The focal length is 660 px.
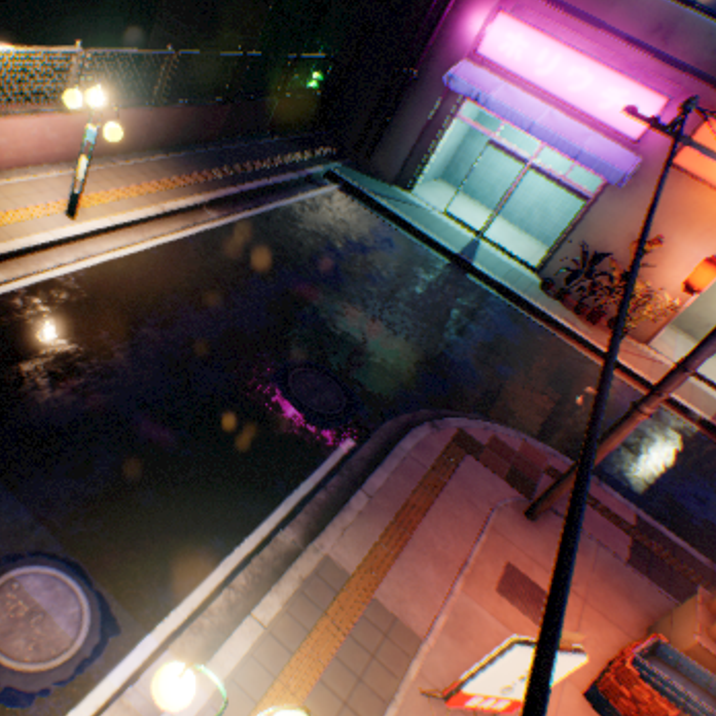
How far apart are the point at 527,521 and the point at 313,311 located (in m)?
5.20

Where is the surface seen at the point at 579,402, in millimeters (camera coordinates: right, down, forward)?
(4526, 923, 15047)

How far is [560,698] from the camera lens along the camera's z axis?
827cm

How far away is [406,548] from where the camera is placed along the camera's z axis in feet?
29.0

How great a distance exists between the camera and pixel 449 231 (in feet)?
62.4

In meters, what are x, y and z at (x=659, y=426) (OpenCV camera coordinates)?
(6.45, 1.50, 15.98)

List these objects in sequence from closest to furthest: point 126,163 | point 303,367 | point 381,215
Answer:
point 303,367, point 126,163, point 381,215

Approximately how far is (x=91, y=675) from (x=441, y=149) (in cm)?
1790

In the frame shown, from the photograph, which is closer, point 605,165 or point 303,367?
point 303,367

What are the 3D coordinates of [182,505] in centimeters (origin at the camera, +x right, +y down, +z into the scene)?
(-216, 178, 775)

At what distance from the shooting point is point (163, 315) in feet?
33.9

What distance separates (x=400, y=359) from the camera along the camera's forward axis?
12.9 metres

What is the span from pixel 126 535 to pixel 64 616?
1.16 m

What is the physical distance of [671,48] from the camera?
1613cm

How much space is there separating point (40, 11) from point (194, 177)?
16.9 meters

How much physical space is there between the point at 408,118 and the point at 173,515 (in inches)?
575

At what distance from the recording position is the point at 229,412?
939cm

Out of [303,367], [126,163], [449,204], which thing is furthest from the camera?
[449,204]

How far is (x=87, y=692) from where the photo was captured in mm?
5677

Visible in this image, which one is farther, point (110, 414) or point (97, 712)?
point (110, 414)

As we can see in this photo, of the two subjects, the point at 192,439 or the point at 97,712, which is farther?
the point at 192,439

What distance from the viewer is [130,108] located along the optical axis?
41.5ft

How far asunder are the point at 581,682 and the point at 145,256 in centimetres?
908
